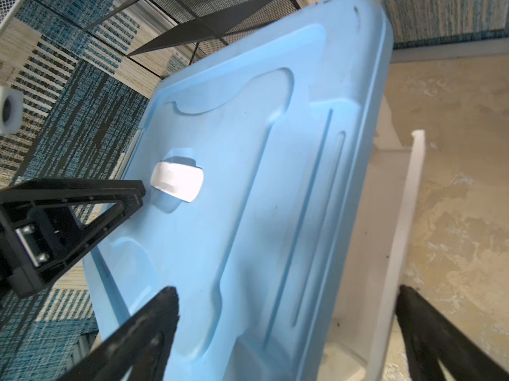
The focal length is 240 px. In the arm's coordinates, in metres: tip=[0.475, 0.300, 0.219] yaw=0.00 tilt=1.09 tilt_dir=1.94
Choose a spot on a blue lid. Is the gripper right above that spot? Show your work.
Blue lid: at (266, 114)
Going straight down, the gripper lands at: (284, 303)
Offset right in the picture: about -0.011 m
Offset up in the picture: about 0.095 m
Picture right, in the arm's axes = (cos(yaw), sin(yaw)) = (cos(0.00), sin(0.00)) = (1.000, 0.000)
Picture up, in the arm's axes = (-sin(yaw), cos(yaw)) = (0.000, 1.000)
Move = offset right * picture right + offset up * picture up = -0.011 * (1.000, 0.000) + 0.095 * (0.000, 1.000) = (-0.011, 0.095) m
Target = tip + move = (0.475, 0.300) + (-0.011, 0.095) = (0.464, 0.395) m
Length of the move = sqrt((-0.011)^2 + 0.095^2) = 0.096 m
Lined up (within 0.02 m)? 0.096 >= 0.02, so no
